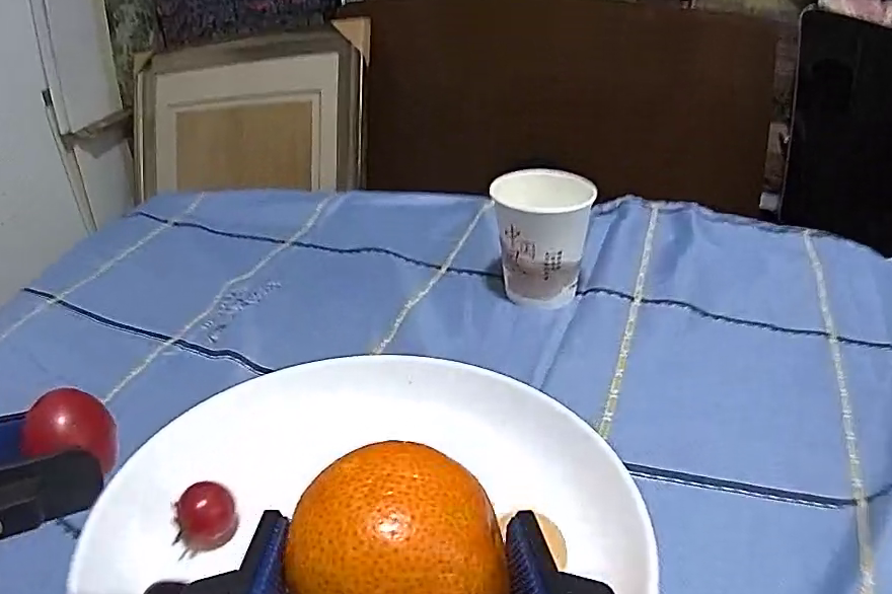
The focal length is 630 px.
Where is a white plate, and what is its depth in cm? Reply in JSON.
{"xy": [601, 491], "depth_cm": 27.0}
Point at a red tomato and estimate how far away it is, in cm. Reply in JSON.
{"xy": [71, 423], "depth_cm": 15.9}
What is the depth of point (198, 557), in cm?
28.4
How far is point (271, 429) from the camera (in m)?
0.338
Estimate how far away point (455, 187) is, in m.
1.274
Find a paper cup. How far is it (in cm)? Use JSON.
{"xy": [542, 235], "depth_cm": 39.6}
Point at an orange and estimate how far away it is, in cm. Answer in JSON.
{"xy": [393, 557], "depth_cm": 10.4}
